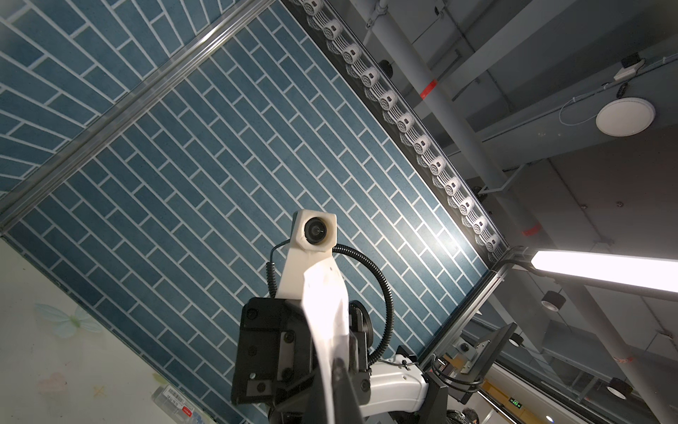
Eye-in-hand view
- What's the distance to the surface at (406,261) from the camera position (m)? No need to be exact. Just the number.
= 0.74
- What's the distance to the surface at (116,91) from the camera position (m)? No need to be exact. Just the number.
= 0.53
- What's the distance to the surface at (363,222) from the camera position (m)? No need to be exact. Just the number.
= 0.71
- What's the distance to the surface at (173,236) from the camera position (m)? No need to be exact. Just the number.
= 0.60
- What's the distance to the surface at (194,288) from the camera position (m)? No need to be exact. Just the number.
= 0.61
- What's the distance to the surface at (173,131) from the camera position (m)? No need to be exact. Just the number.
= 0.61
